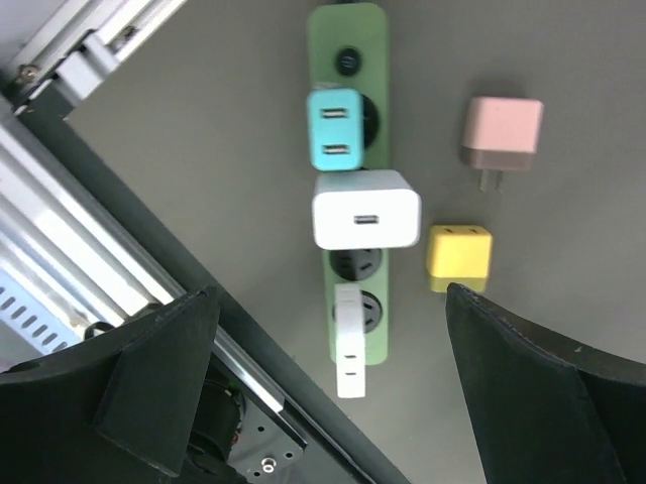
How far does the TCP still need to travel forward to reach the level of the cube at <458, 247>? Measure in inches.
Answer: 3.7 in
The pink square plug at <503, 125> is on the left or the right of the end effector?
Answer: Right
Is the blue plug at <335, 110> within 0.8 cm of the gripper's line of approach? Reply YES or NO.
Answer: NO
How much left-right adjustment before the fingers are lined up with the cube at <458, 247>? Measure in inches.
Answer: Right: 3.5 in
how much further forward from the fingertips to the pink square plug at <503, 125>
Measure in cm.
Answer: 13.3 cm
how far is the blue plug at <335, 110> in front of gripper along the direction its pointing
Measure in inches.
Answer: 3.8 in
